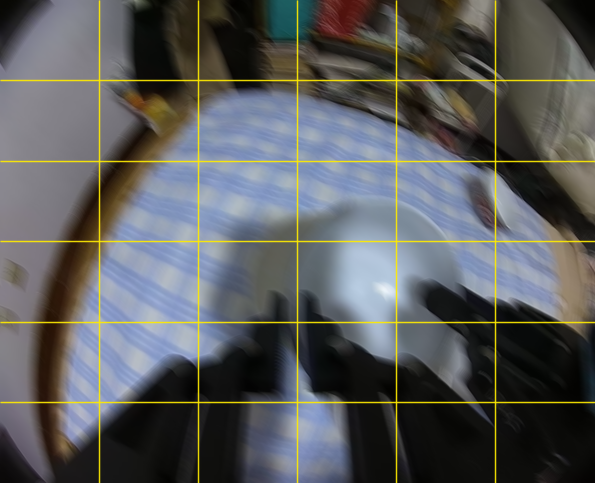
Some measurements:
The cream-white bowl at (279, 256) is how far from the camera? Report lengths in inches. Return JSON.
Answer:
{"value_in": 8.0}
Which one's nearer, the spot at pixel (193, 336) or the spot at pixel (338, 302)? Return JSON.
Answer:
{"value": "spot at pixel (338, 302)"}
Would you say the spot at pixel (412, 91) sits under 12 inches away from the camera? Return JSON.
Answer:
{"value": false}
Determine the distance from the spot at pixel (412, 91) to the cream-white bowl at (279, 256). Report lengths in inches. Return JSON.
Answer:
{"value_in": 40.7}
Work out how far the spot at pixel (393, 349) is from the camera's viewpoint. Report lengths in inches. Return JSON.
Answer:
{"value_in": 5.2}
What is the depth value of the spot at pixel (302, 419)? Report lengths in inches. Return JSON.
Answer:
{"value_in": 7.7}
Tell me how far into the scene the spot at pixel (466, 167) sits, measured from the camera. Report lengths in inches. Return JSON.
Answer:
{"value_in": 13.9}
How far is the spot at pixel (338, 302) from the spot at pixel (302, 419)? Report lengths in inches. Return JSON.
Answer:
{"value_in": 6.3}
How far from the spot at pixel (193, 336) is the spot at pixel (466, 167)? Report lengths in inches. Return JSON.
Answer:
{"value_in": 21.6}
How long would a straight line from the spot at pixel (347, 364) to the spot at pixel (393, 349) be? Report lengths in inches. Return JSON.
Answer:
{"value_in": 3.5}
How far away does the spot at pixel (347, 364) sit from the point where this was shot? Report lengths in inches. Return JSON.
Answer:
{"value_in": 2.7}
